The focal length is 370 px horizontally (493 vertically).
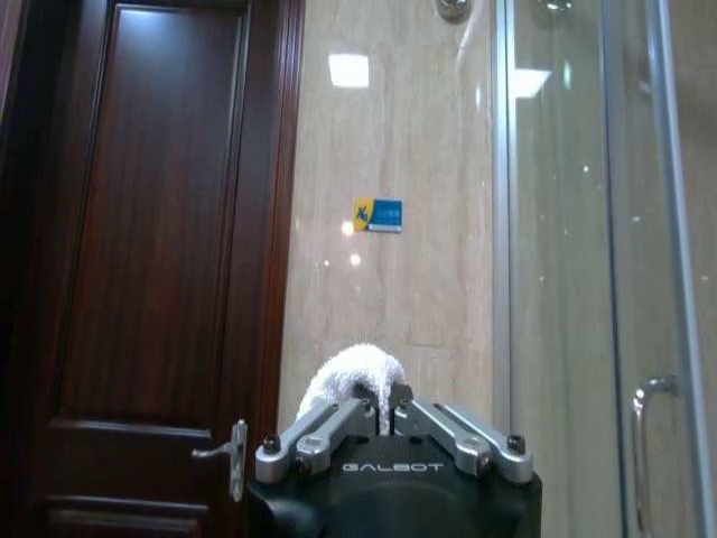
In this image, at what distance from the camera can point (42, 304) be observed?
3.262ft

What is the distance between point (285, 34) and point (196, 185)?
400 mm

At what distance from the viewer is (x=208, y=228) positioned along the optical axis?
3.323 feet

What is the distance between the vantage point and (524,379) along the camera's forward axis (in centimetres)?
79.3

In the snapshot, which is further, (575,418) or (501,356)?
(501,356)

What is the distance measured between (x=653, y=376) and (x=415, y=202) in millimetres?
560

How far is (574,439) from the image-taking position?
0.67 meters

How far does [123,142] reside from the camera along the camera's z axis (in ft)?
3.45

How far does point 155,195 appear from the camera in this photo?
1.03 m

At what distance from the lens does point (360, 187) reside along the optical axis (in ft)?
3.01

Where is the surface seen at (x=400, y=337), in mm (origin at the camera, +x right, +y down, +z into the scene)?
(89, 113, 861)

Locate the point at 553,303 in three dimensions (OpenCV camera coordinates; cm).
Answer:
(40.9, 4.6, 77.2)

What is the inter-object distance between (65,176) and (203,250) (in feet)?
1.48

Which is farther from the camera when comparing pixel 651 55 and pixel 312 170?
pixel 312 170

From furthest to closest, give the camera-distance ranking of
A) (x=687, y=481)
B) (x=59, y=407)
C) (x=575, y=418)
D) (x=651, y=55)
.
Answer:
(x=59, y=407) → (x=575, y=418) → (x=651, y=55) → (x=687, y=481)

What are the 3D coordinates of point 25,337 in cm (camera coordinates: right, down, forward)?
(-92.9, 13.1, 98.2)

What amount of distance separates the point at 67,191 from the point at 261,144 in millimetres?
571

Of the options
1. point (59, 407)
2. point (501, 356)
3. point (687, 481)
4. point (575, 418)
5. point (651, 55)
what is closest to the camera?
point (687, 481)

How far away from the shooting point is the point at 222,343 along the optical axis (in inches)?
38.18

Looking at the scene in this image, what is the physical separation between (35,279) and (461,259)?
1164mm

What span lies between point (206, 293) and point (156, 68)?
54.2 centimetres

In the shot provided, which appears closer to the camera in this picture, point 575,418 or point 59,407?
point 575,418

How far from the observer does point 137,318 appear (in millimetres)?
986
